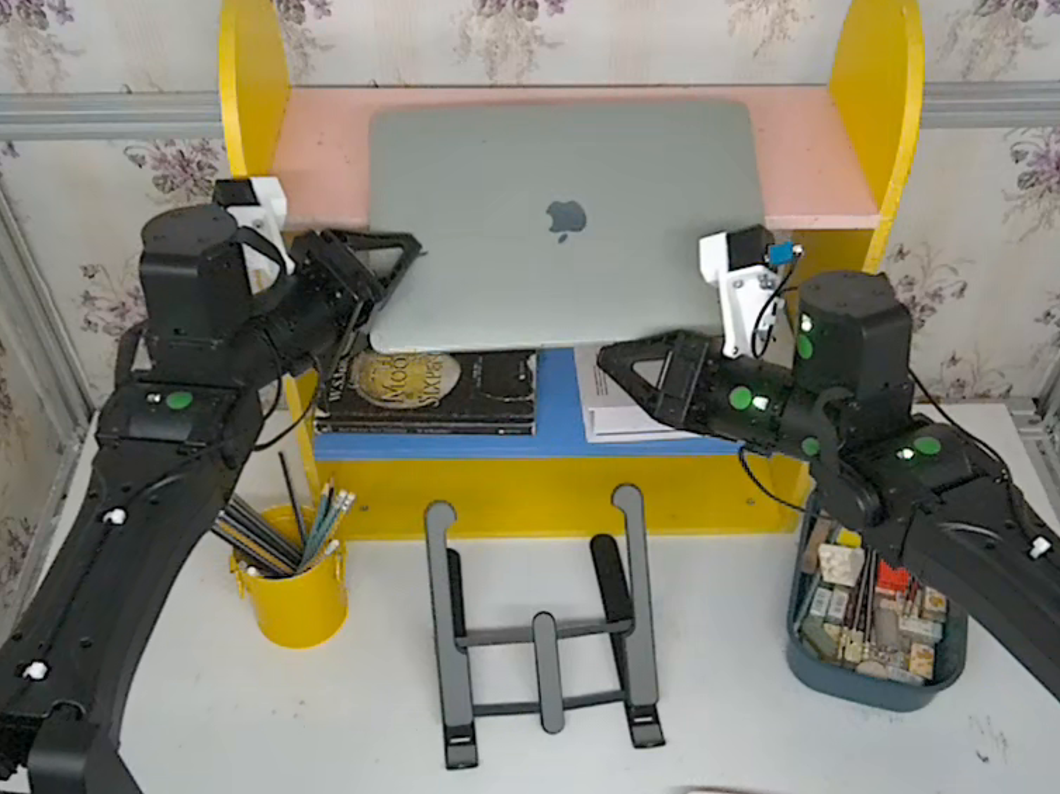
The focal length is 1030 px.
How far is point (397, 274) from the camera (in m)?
0.735
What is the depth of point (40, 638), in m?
0.492
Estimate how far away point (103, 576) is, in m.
0.520
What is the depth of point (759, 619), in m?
1.042
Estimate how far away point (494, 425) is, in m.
0.998
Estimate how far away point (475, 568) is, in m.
1.082
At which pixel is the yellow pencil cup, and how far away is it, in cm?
(305, 609), 100.8 cm
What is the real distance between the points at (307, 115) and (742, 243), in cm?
48.3
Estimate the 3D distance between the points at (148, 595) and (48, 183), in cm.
70.4
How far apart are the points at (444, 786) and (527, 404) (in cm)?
37.1
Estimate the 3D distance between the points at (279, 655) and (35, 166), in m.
0.550
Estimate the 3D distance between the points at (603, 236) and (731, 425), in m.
0.185
